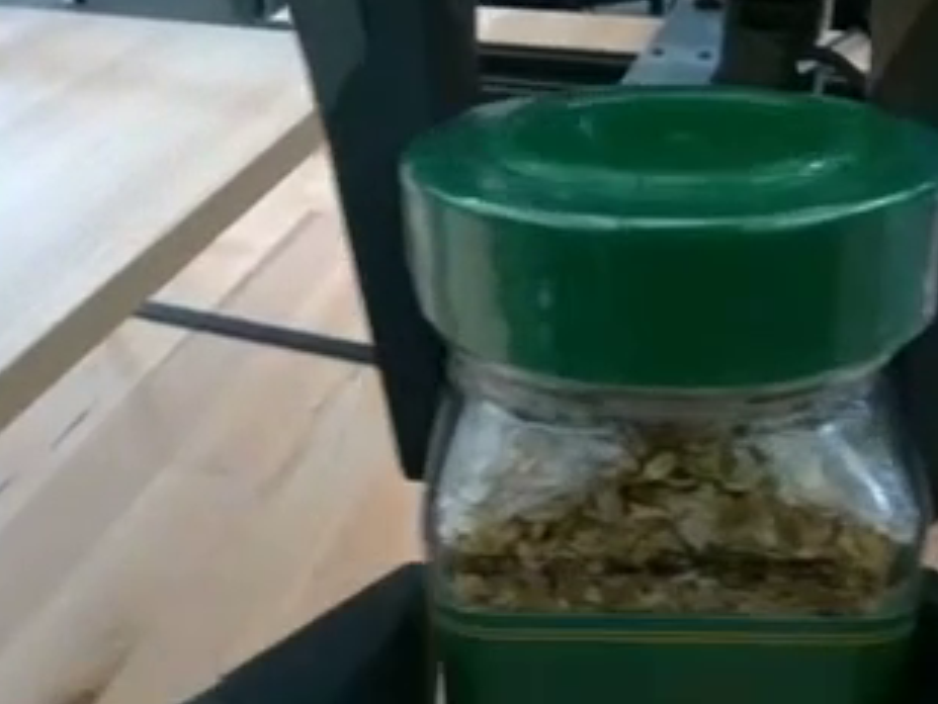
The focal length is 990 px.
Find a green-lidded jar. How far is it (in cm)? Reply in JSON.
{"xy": [672, 238], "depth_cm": 6.5}
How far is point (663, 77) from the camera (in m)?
0.59
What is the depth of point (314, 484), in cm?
38.9
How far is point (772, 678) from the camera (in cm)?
8.1
